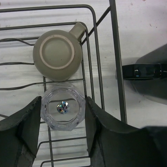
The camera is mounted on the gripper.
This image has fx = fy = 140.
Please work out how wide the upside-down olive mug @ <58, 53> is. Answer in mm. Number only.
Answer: 58
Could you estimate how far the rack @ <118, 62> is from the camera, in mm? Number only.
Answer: 123
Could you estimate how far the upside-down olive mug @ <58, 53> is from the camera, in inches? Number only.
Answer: 6.1
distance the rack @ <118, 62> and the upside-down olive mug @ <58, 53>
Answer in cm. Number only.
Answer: 6.7
